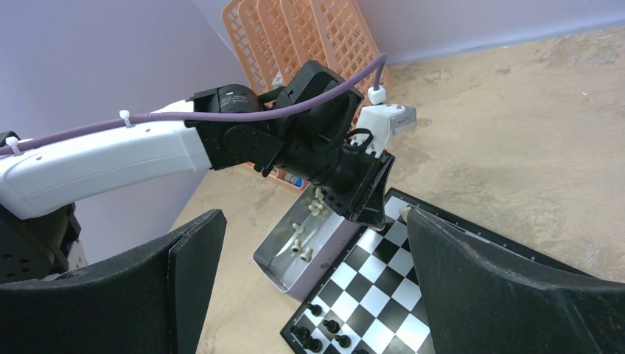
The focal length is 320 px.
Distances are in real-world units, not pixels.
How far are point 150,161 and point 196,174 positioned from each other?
0.634 metres

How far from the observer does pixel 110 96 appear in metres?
0.736

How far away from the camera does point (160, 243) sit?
0.330ft

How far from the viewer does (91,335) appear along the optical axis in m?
0.062

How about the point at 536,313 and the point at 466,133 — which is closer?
the point at 536,313

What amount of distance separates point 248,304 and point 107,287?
1.739 feet

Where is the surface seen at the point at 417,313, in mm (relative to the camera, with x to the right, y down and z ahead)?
(121, 160, 389)

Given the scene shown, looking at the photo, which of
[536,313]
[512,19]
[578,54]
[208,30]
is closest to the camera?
[536,313]

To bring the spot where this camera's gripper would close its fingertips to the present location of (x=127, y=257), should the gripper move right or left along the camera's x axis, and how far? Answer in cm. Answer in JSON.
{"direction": "left", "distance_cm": 5.2}

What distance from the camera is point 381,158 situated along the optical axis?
15.19 inches

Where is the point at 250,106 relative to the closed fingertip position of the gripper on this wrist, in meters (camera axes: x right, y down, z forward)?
(-0.063, -0.088, 0.157)

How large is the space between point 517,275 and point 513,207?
406 millimetres

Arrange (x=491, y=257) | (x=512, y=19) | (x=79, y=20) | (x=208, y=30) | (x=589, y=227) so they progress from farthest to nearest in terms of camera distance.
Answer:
(x=208, y=30)
(x=79, y=20)
(x=512, y=19)
(x=589, y=227)
(x=491, y=257)

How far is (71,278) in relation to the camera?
0.070m

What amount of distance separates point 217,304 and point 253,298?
3.34 inches

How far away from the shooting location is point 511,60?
1.849 ft

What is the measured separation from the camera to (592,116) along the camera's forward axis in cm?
43.3

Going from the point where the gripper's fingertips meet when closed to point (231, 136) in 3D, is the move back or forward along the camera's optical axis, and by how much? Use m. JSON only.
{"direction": "forward", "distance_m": 0.149}

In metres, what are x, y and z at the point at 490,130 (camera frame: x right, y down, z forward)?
(0.272, -0.082, 0.504)

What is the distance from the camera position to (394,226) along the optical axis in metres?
0.475

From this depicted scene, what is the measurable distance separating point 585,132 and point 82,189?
1.956ft

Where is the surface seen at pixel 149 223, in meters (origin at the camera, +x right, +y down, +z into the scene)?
(-0.433, 0.105, 0.813)

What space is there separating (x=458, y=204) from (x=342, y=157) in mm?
205

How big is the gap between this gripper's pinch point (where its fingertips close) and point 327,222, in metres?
0.420

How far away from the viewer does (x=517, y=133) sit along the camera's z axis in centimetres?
47.7

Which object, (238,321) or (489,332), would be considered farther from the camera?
(238,321)

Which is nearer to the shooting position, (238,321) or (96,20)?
(238,321)
